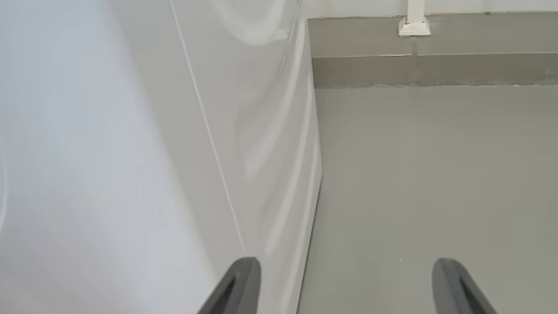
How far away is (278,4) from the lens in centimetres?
48.0

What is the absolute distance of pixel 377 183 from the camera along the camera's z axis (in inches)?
29.88

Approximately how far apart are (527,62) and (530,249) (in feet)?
1.76

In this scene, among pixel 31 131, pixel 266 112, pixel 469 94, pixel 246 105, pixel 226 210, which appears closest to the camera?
pixel 31 131

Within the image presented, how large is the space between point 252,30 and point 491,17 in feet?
3.25

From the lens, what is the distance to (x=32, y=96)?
0.22 metres

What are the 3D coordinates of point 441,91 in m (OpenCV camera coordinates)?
(0.374, -0.151, 1.010)

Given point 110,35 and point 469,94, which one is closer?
point 110,35

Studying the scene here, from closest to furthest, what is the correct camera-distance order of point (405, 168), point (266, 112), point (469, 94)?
point (266, 112)
point (405, 168)
point (469, 94)

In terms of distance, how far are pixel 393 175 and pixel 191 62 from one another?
0.58m

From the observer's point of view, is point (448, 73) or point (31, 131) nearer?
point (31, 131)

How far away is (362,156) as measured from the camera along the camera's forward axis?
0.84 metres

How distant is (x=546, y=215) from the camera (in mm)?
633

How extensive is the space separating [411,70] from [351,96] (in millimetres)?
150

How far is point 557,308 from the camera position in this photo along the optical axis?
1.621 ft

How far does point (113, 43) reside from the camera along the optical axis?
20.0cm

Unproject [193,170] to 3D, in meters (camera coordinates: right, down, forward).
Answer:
(-0.049, 0.009, 0.259)

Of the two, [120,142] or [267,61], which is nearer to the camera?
[120,142]

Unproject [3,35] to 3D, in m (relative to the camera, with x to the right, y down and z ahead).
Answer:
(-0.116, -0.050, 0.207)

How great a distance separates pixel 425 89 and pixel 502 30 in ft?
0.81

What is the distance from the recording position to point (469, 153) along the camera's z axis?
795 mm

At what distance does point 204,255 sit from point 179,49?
0.390ft

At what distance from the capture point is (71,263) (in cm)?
29.4
